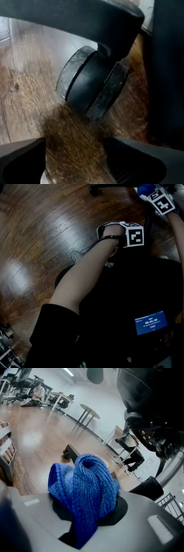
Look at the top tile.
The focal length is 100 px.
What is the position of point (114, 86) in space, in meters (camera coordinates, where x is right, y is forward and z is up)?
(0.017, 0.077, 0.004)

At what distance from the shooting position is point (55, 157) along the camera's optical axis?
0.10m

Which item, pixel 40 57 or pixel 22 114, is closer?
pixel 22 114

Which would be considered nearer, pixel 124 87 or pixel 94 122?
pixel 94 122

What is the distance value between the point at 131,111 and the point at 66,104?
0.271ft

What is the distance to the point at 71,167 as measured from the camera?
3.70 inches

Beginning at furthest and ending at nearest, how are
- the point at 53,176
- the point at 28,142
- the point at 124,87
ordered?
the point at 124,87, the point at 53,176, the point at 28,142

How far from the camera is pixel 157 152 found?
0.05 metres

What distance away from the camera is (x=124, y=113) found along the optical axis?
5.03 inches

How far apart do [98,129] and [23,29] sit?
0.22 metres

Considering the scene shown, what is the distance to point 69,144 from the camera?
103mm

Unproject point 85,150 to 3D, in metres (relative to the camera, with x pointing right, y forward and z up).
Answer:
(-0.006, 0.104, -0.064)

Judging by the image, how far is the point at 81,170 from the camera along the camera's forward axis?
95mm

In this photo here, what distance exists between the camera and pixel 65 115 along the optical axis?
11.4cm

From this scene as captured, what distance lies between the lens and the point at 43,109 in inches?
4.37

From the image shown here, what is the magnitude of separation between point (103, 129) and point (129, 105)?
4.6 cm

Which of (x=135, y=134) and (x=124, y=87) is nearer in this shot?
(x=135, y=134)

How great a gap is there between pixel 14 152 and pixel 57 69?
112 mm

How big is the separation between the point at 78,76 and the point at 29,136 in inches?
3.46

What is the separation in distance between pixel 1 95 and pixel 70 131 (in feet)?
0.34

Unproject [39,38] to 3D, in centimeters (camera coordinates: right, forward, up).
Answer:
(-9.0, 15.0, 9.4)

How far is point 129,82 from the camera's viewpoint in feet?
0.48

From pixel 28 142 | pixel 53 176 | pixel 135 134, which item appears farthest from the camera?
pixel 135 134
